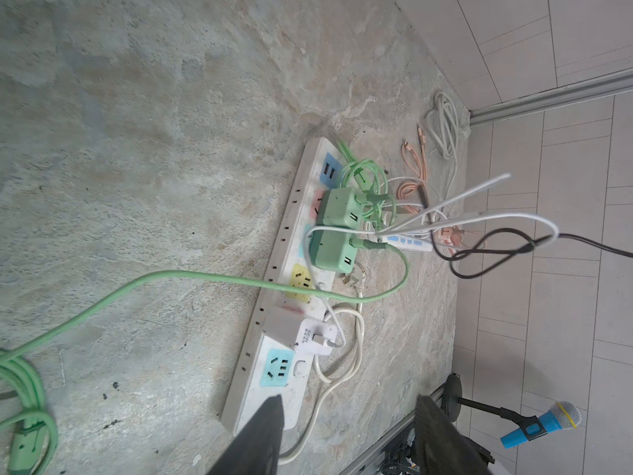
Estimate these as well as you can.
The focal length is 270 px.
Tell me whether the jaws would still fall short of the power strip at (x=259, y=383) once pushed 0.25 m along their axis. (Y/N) N
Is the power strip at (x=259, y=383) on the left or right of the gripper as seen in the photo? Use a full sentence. In the photo, the power strip at (x=259, y=383) is found to the left of the gripper.
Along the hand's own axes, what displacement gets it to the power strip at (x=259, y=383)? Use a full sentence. The hand-frame displacement from the fingertips to the power strip at (x=259, y=383) is 0.085 m to the left, 0.133 m down and 0.122 m forward.
